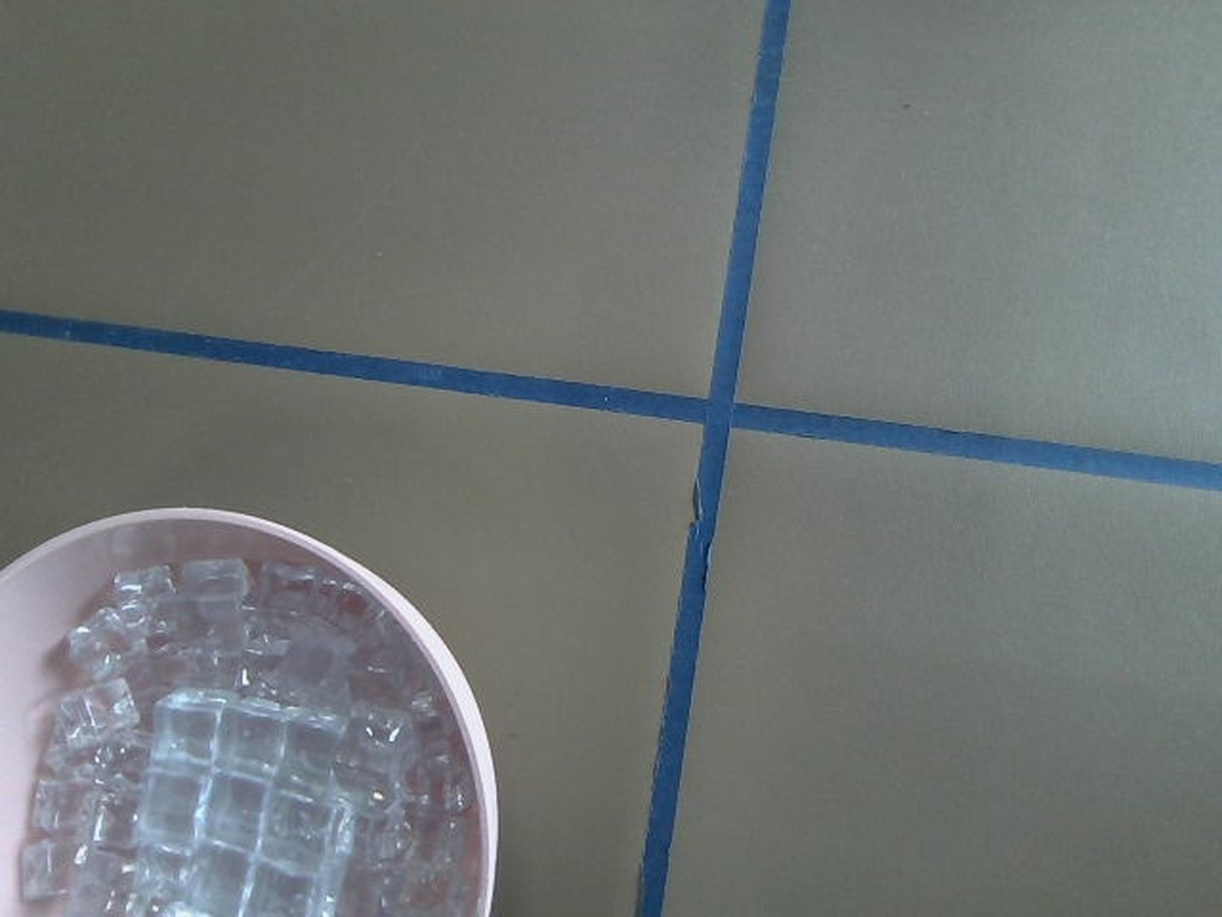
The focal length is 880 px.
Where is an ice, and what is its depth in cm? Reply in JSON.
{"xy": [44, 858], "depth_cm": 31.9}
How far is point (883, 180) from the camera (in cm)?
35.9
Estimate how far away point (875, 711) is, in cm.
34.2
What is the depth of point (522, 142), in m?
0.38
